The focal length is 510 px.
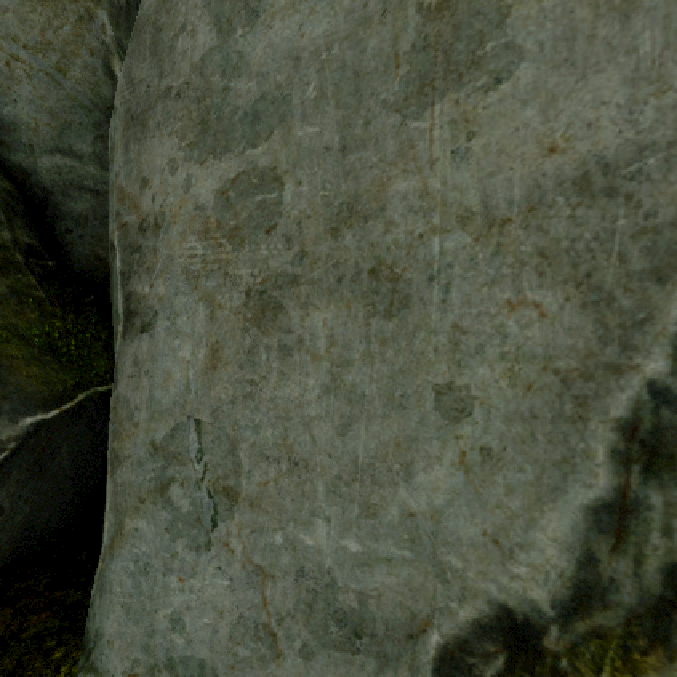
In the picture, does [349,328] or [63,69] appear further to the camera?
[63,69]

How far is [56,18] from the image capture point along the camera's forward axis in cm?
227

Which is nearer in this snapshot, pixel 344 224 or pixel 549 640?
pixel 549 640

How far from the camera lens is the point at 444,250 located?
100 centimetres

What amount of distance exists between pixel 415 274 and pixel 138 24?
1.06 metres

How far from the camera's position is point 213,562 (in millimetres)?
1054

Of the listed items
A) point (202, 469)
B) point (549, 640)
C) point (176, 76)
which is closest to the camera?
point (549, 640)

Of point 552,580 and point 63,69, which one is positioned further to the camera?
point 63,69

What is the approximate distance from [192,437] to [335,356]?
15.2 inches

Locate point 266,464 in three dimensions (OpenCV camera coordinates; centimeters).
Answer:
(-16, 27, 106)

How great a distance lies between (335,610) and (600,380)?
636mm

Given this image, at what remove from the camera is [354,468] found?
100 centimetres

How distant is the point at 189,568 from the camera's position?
107cm

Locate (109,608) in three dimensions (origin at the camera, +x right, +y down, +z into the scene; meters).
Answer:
(-0.56, 0.66, 1.11)

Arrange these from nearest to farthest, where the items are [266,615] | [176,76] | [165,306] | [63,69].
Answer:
[266,615] → [165,306] → [176,76] → [63,69]

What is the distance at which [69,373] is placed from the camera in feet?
5.94

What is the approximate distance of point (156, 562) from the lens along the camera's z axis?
110 centimetres

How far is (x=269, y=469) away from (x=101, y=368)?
4.18 feet

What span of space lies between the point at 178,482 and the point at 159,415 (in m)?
0.17

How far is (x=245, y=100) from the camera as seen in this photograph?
3.92 ft

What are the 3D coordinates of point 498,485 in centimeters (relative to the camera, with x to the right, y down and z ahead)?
(28, 26, 92)

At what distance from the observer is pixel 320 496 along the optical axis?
3.33 feet

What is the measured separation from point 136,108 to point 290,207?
1.93ft
